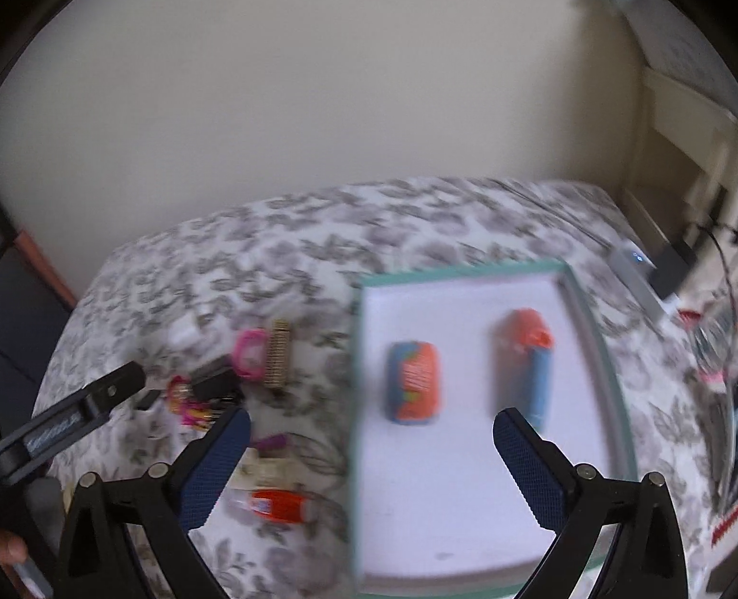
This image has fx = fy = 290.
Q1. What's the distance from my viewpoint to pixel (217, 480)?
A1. 7.1 centimetres

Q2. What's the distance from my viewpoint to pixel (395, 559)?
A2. 15.6 centimetres

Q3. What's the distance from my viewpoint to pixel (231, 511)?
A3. 19.7 centimetres

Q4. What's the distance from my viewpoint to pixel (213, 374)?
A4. 25.0 centimetres

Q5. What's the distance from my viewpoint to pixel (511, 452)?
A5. 8.4 centimetres

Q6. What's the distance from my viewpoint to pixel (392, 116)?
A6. 41.4 centimetres

